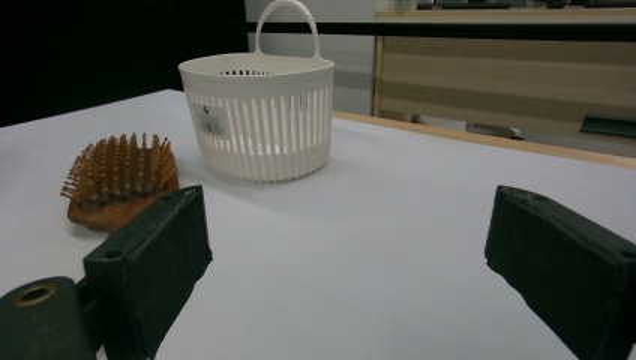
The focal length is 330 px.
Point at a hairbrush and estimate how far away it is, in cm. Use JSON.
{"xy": [122, 174], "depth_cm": 26.4}
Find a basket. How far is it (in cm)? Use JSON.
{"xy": [258, 95], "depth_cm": 26.8}
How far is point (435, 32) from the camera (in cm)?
102.3
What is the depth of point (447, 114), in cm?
141.6
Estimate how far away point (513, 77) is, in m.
1.213
